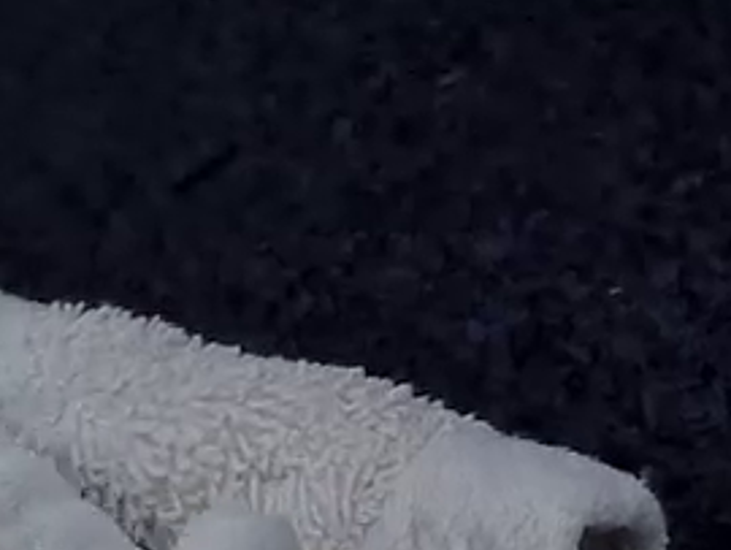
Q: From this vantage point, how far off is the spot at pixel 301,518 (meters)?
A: 0.124 m.
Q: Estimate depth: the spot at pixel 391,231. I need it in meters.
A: 0.153 m.
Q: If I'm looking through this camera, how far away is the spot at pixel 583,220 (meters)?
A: 0.146 m.
